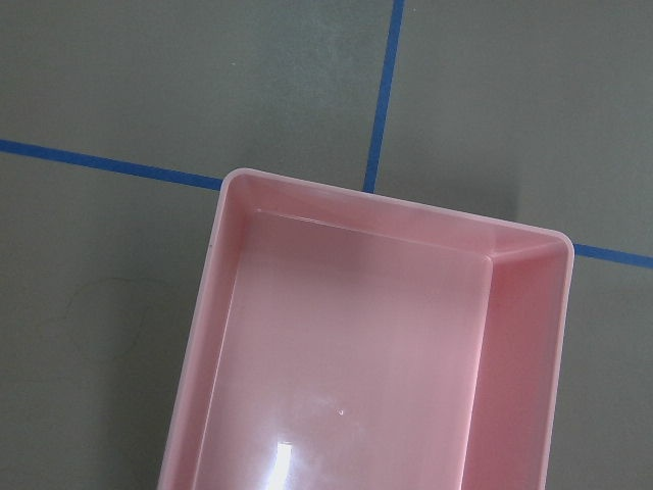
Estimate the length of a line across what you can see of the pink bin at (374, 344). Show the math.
Real size ~ 24.5 cm
Edges: (192, 327), (554, 400)
Apparent size = sqrt((554 - 192)**2 + (400 - 327)**2) = 369 px
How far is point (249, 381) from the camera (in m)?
0.396
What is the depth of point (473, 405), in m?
0.411
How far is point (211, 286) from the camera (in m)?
0.319
